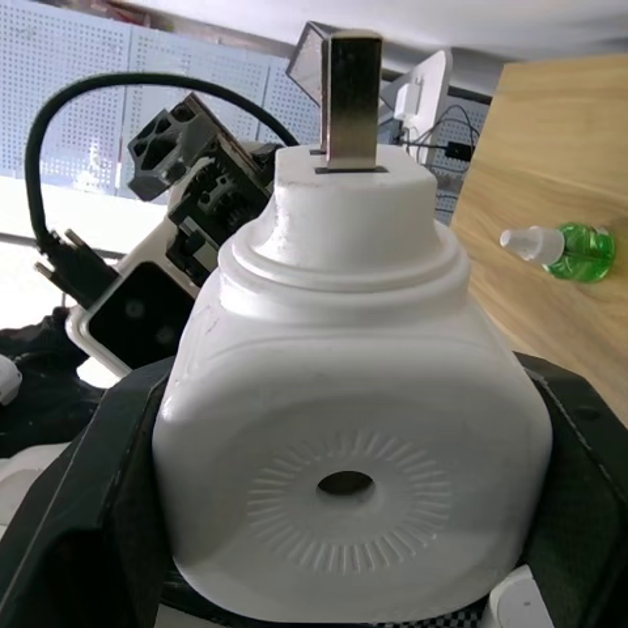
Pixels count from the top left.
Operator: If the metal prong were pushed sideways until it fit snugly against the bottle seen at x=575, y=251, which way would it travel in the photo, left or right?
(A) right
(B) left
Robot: A
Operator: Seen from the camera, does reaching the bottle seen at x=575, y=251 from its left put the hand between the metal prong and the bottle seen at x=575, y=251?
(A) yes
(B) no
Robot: A
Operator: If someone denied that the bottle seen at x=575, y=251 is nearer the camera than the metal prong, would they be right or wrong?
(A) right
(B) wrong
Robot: A
